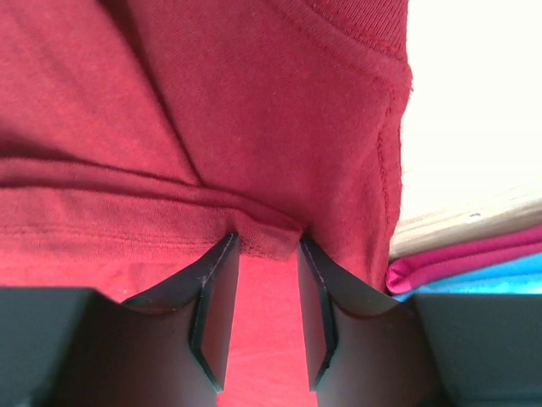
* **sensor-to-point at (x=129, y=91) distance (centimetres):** 10.6
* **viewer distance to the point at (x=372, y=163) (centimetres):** 11.3
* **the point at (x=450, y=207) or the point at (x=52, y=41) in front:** point at (x=52, y=41)
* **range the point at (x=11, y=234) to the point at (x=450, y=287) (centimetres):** 17.8
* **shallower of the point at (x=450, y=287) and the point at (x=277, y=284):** point at (x=450, y=287)
